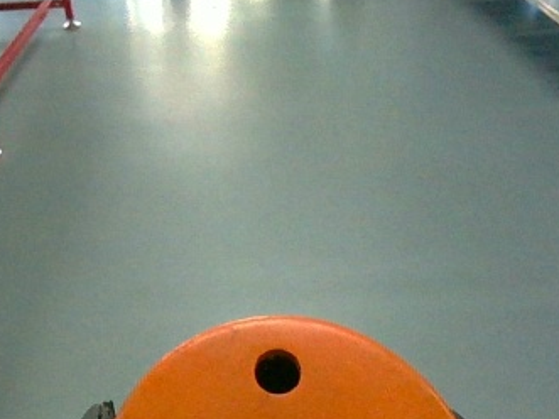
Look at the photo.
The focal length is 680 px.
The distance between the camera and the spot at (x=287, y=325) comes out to 8 centimetres.
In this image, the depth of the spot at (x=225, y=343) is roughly 8 centimetres.
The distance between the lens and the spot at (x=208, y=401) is 7 centimetres.
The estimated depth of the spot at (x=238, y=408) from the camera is 7 centimetres.
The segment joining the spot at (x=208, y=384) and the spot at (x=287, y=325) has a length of 1 centimetre.
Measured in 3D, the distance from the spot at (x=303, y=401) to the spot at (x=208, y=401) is 1 centimetre.
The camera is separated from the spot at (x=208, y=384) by 8 centimetres.
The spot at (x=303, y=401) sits 7 centimetres from the camera.
